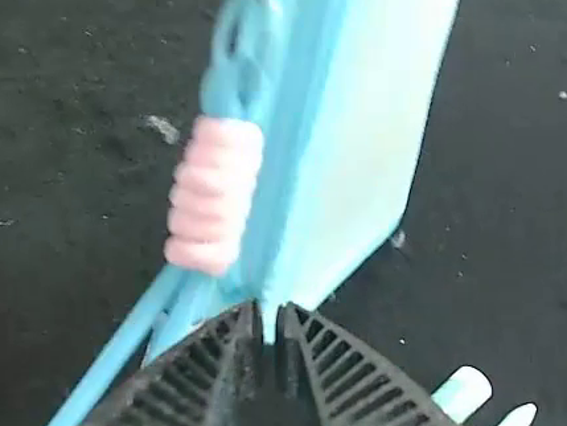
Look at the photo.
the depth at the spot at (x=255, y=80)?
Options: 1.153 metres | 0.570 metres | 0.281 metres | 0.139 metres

0.139 metres

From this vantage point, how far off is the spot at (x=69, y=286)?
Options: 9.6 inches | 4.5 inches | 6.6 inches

9.6 inches

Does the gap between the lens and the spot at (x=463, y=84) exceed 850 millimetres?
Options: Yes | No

No

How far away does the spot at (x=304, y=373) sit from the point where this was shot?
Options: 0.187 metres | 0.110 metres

0.110 metres

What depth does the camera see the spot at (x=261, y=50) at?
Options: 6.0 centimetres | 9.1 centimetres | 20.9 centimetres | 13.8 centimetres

13.8 centimetres

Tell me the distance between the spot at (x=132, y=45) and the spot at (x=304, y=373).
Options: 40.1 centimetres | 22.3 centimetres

22.3 centimetres

